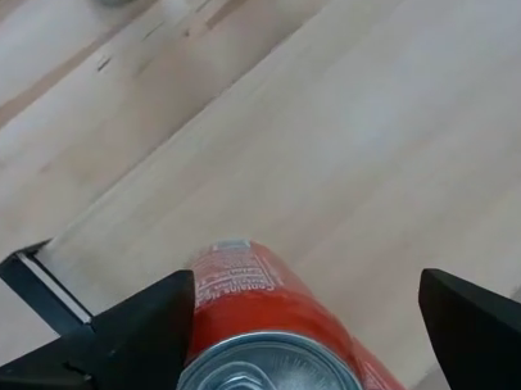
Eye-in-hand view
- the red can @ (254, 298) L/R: left
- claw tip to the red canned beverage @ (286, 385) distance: 1 in
